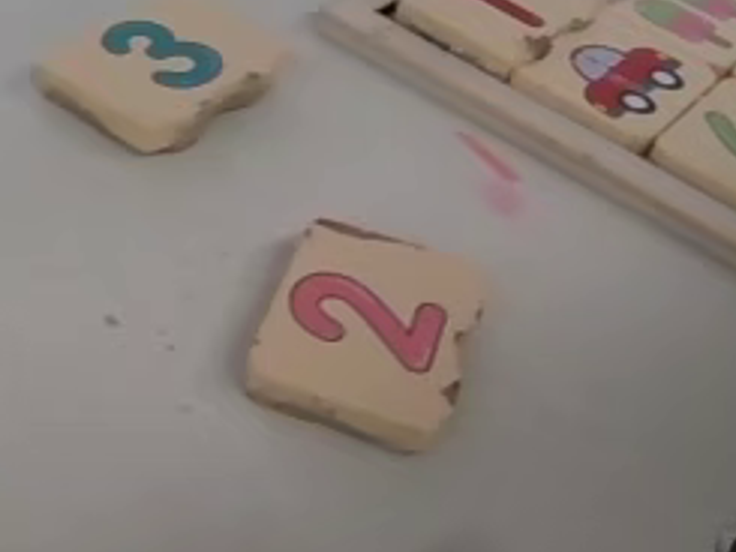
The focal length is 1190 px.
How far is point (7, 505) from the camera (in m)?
0.135
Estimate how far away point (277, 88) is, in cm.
20.0
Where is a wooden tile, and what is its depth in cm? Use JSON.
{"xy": [374, 310], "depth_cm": 16.2}
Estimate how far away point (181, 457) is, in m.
0.144
